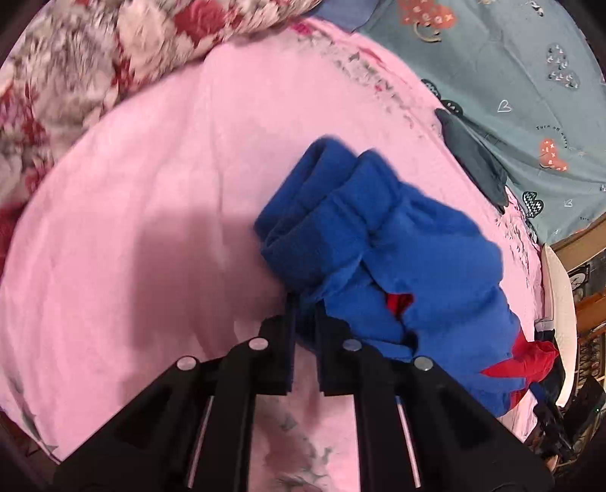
Checking: how far is the bunched blue cuffs at (379, 234) from my camera right now? Measure in centimeters. -> 12.6
Checking: how far is the spot at pixel (163, 317) from my camera right now? Measure in centimeters. -> 9.5
Checking: how far is the spot at pixel (191, 83) from my camera right now? Measure in centimeters. -> 16.0
Checking: how far is the spot at pixel (144, 82) from my camera right now? Measure in centimeters. -> 12.9
Checking: how far is the spot at pixel (181, 78) from my camera right now? Measure in centimeters. -> 16.0
Checking: how far is the spot at pixel (172, 87) from my camera right now? Measure in centimeters. -> 15.2
Is it the spot at pixel (432, 214) or the spot at pixel (317, 403) that's closer to the camera? -> spot at pixel (317, 403)
Give me the direct distance from the spot at pixel (172, 87) to the bunched blue cuffs at (379, 234). Measure in centimeters. -> 21.2
